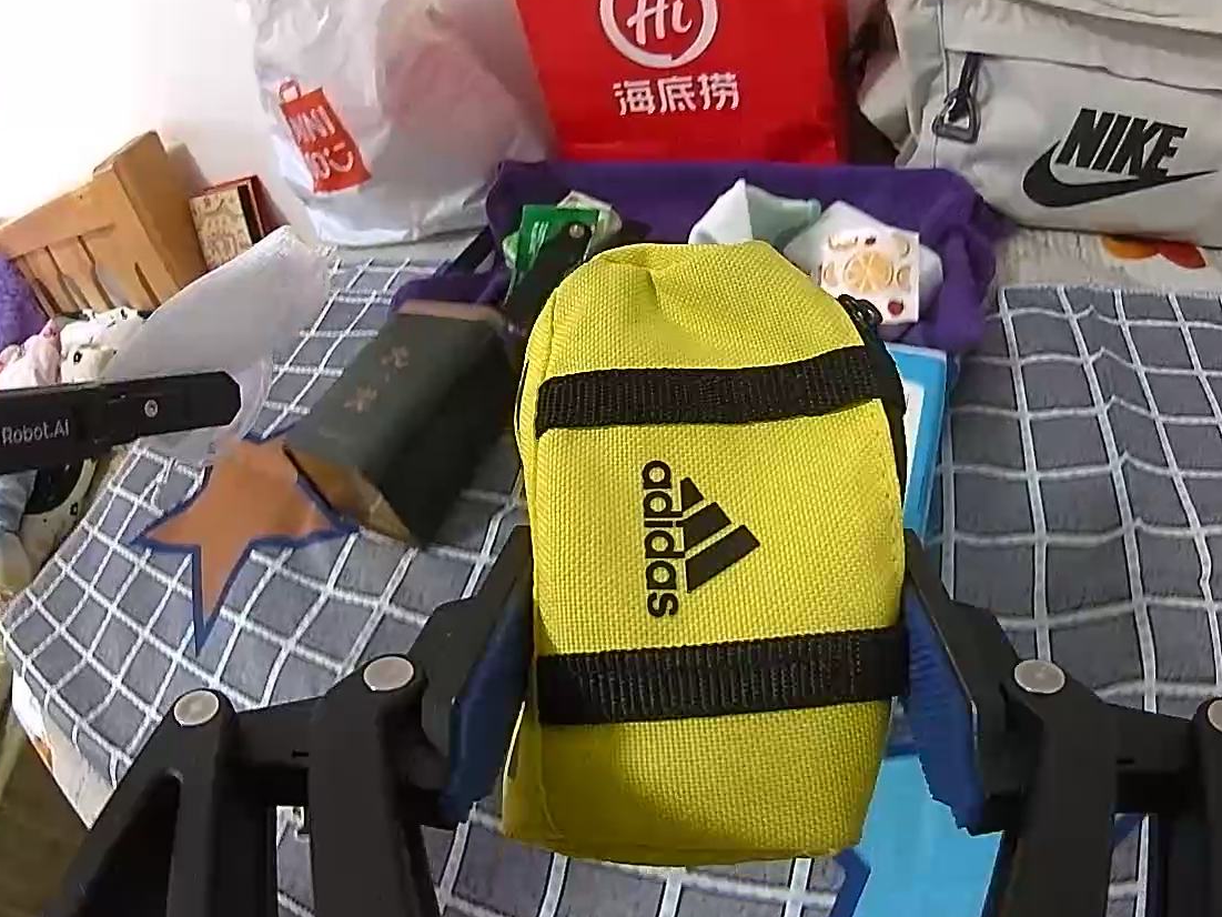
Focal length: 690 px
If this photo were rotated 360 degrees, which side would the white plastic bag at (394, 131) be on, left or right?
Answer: left
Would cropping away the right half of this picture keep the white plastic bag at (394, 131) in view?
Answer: yes
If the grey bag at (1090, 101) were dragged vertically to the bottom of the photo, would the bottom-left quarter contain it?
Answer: no
